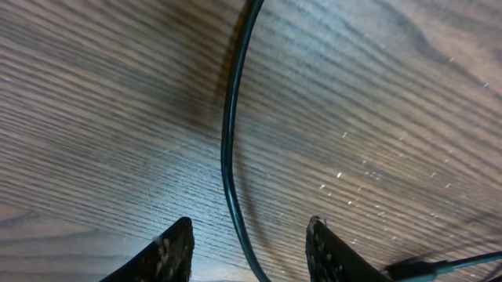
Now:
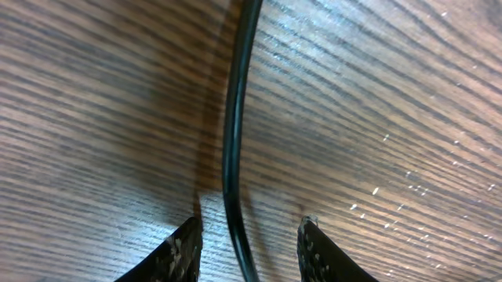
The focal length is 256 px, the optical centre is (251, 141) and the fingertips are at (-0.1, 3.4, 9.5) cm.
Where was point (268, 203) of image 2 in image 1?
[256, 181]
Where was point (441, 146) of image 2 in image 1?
[389, 142]
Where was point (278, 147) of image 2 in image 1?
[262, 140]
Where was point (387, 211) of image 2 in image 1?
[349, 191]
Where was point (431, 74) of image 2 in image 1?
[376, 89]
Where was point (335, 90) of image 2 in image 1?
[304, 99]
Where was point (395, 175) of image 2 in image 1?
[354, 163]
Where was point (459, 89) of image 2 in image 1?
[399, 100]
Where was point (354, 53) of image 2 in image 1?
[317, 74]
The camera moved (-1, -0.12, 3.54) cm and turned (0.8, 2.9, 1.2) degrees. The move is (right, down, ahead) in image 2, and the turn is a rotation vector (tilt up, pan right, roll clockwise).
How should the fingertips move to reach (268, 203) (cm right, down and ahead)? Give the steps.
In image 1: (256, 181)
Lens distortion: small
With the camera's turn undone = (256, 181) rotated by (-0.8, -2.9, -1.2) degrees = (244, 185)
Shift in x = 244 - 268 = -24 px
Pixels from centre = 244 - 251 = -7 px
Depth = (focal length * move right - pixels from centre * move ahead) / shift = (256 * (-1) - (-7) * 3.54) / (-24) = (-256 - (-24.78)) / (-24) = -231.22 / (-24) = 9.6 cm
Right of the camera = (x - centre x) * depth / focal length = (268 - 251) * 9.6 / 256 = 0.6 cm
Down from the camera = (y - centre y) * depth / focal length = (203 - 141) * 9.6 / 256 = 2.3 cm
Offset = (right, down, depth) - fingertips = (0.6, 2.3, 9.6) - (-0.1, 3.4, 9.5) = (0.7, -1.1, 0.1) cm
If I closed now, would that point be between the fingertips? maybe
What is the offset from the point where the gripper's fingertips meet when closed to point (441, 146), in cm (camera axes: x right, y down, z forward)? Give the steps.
In image 1: (389, 142)
Lens distortion: small
With the camera's turn undone = (389, 142) rotated by (-0.8, -2.9, -1.2) degrees = (373, 143)
Shift in x = 373 - 441 = -68 px
Pixels from centre = 373 - 251 = 122 px
Depth = (focal length * move right - pixels from centre * move ahead) / shift = (256 * (-1) - 122 * 3.54) / (-68) = (-256 - 431.88) / (-68) = -687.88 / (-68) = 10.1 cm
Right of the camera = (x - centre x) * depth / focal length = (441 - 251) * 10.1 / 256 = 7.5 cm
Down from the camera = (y - centre y) * depth / focal length = (146 - 141) * 10.1 / 256 = 0.2 cm
Offset = (right, down, depth) - fingertips = (7.5, 0.2, 10.1) - (-0.1, 3.4, 9.5) = (7.6, -3.2, 0.6) cm
If I closed now, would that point be between the fingertips? no
